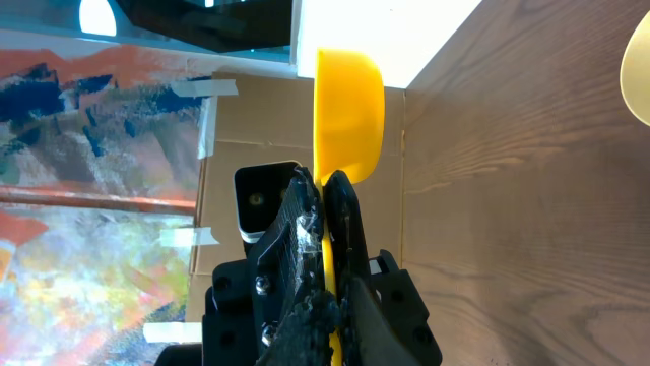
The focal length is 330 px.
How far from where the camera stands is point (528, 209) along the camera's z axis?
0.480m

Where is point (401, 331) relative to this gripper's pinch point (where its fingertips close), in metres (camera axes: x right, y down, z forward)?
(0.034, 0.029, 0.045)

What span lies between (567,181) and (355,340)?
0.465 m

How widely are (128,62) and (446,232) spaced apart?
96.8cm

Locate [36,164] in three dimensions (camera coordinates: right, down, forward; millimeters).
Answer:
(-761, -45, 869)

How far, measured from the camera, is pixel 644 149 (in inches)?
13.01

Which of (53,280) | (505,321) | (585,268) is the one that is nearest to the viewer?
(585,268)

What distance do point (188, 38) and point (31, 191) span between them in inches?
23.14

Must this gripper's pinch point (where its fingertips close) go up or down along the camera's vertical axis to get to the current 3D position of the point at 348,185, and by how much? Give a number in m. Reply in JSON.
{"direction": "up", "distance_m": 0.034}

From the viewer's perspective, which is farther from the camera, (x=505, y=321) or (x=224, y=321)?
(x=505, y=321)

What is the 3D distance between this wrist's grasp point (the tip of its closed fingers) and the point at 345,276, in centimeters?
1.0

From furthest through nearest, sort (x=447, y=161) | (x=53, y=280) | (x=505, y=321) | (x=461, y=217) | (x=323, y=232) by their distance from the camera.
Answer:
(x=53, y=280) > (x=447, y=161) > (x=461, y=217) > (x=505, y=321) > (x=323, y=232)

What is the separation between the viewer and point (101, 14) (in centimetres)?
93.0

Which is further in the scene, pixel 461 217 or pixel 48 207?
pixel 48 207

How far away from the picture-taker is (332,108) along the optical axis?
0.437ft

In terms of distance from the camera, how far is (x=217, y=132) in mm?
947

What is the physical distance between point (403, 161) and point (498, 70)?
458 mm

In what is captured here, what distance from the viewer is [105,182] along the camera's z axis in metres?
0.887

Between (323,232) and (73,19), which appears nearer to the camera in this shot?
(323,232)

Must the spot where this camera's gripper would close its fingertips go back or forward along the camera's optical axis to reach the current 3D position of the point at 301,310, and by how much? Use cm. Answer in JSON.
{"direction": "back", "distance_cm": 1.8}

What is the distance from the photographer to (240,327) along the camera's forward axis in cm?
14.8

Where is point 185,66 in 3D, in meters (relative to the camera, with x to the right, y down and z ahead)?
(-0.400, -0.335, 0.960)

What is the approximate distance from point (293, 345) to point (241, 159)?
0.916m

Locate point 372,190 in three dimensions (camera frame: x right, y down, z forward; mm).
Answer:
(151, 28, 992)

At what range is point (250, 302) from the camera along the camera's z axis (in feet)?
0.493

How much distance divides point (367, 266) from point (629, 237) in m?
0.391

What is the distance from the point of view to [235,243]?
2.992 feet
